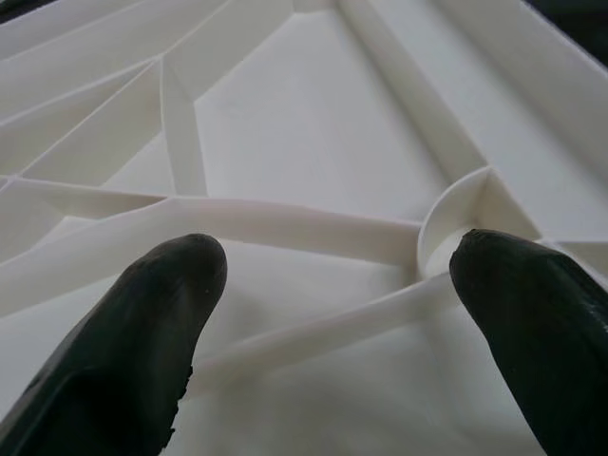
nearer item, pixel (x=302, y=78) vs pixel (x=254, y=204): Pixel (x=254, y=204).
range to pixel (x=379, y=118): 17.7 centimetres.
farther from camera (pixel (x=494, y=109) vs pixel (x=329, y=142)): Pixel (x=329, y=142).
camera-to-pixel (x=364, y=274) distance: 13.8 centimetres.
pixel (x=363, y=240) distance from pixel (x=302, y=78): 11.2 centimetres.
